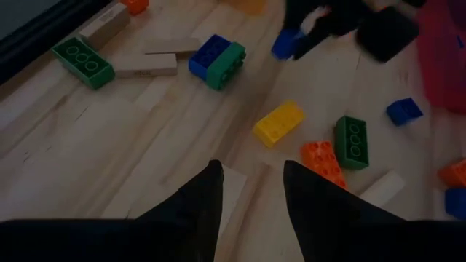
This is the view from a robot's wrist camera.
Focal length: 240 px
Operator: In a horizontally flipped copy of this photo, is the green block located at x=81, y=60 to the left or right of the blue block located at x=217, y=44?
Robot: Right
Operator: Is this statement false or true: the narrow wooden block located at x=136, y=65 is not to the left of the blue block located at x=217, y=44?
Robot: False
